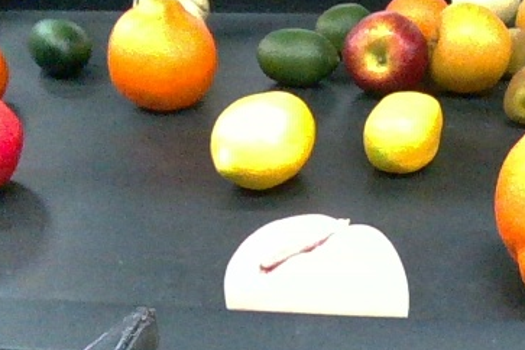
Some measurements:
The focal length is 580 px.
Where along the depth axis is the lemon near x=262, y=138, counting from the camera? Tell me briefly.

The lemon near x=262, y=138 appears at a camera distance of 38.8 cm.

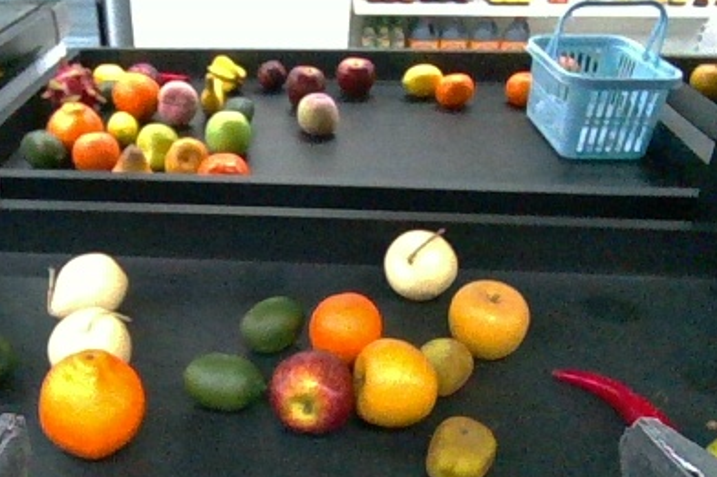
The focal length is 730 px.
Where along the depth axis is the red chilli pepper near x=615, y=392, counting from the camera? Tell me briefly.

The red chilli pepper near x=615, y=392 appears at a camera distance of 73.0 cm.

